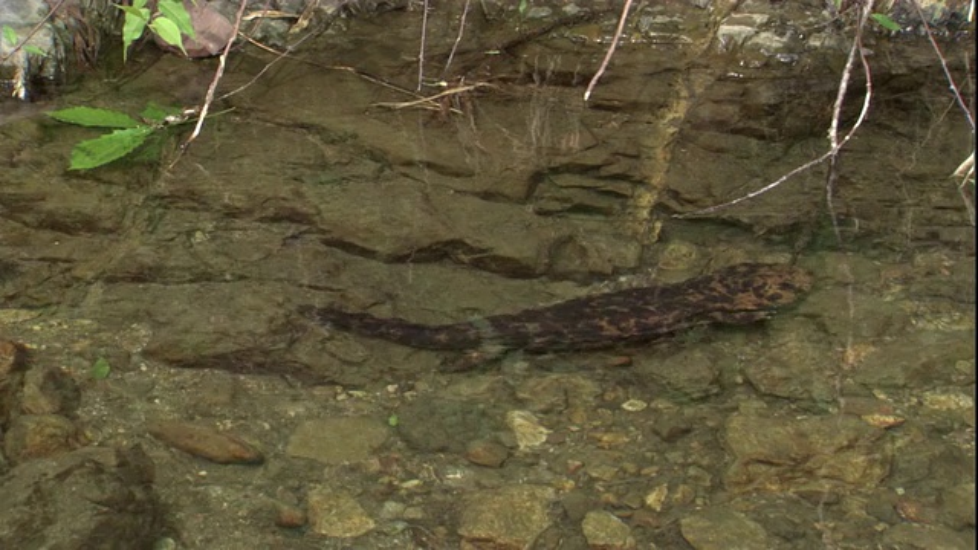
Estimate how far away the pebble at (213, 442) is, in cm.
269.1
